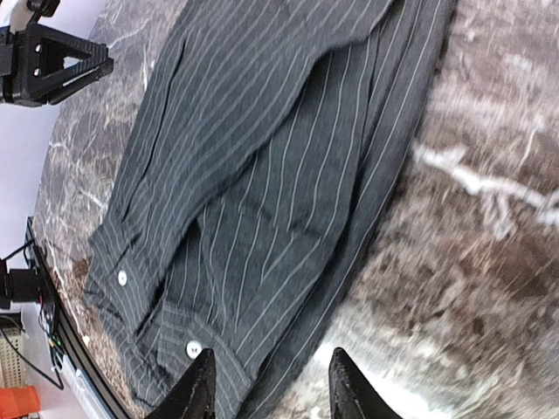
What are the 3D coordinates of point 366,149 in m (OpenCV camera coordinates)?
(0.047, -0.030, 0.141)

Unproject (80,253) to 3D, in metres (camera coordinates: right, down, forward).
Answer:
(-0.246, 0.056, 0.329)

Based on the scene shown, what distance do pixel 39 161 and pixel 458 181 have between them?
71.4 cm

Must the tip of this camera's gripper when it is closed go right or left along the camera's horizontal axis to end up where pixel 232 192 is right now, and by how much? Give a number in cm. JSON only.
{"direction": "left", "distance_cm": 2.4}

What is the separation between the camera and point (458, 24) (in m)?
0.125

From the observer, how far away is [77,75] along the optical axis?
8.17 inches

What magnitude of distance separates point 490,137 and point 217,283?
0.175m

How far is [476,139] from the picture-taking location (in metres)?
0.120

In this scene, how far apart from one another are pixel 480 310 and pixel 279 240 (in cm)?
11.0

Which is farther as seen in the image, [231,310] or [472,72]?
[231,310]

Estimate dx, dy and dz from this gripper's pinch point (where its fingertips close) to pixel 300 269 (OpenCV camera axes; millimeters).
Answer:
(14, -22, 58)

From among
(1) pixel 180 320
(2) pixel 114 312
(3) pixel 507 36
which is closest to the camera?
(3) pixel 507 36

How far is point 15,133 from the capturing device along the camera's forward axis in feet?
1.472

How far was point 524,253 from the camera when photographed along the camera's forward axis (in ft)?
0.339

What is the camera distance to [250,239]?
0.557 feet

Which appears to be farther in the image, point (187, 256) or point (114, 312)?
point (114, 312)

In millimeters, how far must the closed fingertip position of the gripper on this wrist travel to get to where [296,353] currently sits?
64

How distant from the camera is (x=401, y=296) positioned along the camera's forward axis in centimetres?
13.4

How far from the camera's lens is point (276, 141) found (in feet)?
0.538

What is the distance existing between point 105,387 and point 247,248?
11.63 inches

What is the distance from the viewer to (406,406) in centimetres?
12.3

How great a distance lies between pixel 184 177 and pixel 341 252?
0.120m

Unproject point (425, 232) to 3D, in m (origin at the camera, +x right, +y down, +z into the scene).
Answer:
(0.074, 0.011, 0.131)

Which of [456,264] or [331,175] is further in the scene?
[331,175]

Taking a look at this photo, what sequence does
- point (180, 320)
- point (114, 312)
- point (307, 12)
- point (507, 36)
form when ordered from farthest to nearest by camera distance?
point (114, 312)
point (180, 320)
point (307, 12)
point (507, 36)

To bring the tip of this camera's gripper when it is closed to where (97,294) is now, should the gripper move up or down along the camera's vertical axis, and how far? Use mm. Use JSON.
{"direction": "down", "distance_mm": 37}

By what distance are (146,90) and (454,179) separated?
272 millimetres
